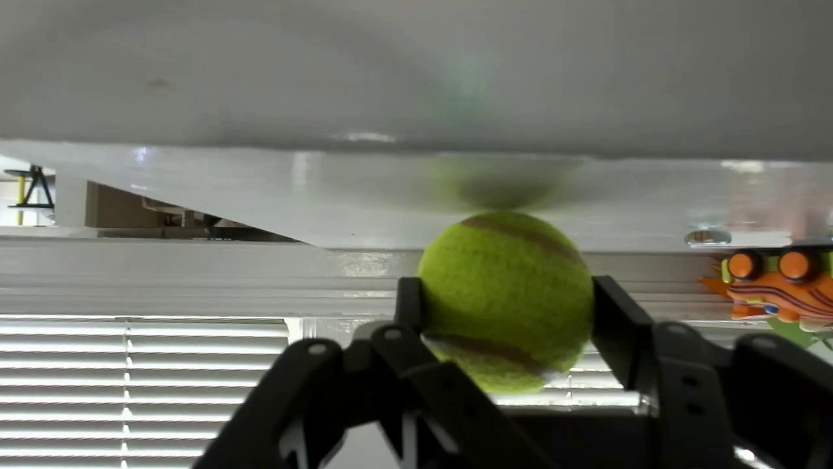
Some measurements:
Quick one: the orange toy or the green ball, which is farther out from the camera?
the orange toy
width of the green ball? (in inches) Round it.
2 in
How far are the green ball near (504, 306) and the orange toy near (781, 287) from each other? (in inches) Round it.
15 in
